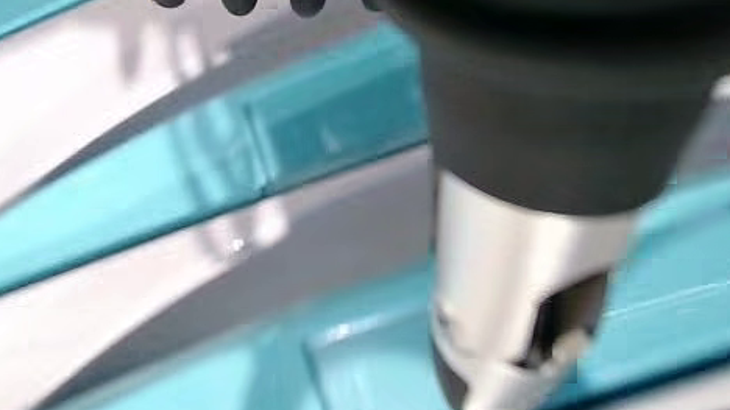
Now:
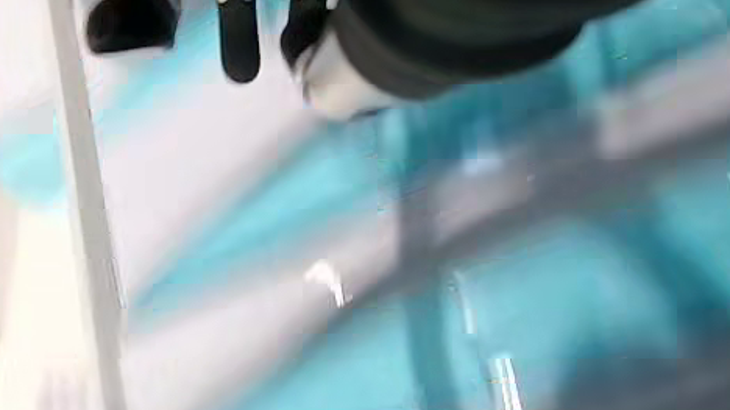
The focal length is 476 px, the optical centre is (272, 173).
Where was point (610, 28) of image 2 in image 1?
out of view
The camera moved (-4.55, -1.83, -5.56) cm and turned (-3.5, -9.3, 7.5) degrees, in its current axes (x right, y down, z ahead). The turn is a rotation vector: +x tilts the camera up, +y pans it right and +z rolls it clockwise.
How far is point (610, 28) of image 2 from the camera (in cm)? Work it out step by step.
Same point in image 1: out of view, so can't triangulate
Depth ≈ 15.3 cm
